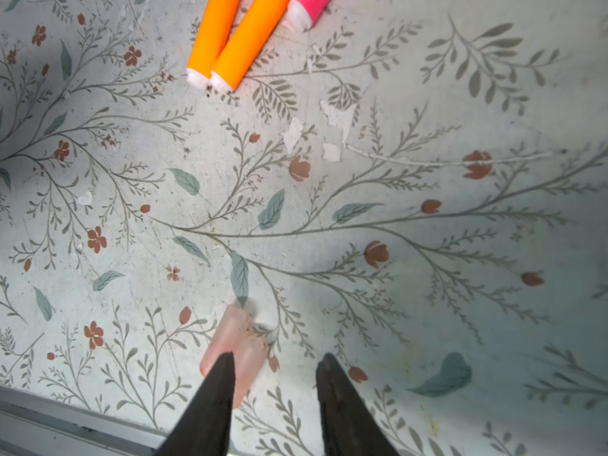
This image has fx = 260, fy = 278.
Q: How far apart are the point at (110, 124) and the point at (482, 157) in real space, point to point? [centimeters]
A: 22.4 cm
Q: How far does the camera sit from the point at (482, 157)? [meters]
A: 0.122 m
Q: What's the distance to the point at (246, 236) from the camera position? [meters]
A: 0.145 m
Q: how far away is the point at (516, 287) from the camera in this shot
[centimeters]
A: 12.0 cm
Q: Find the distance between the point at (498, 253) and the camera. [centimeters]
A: 12.1 cm
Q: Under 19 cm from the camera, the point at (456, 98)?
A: Yes
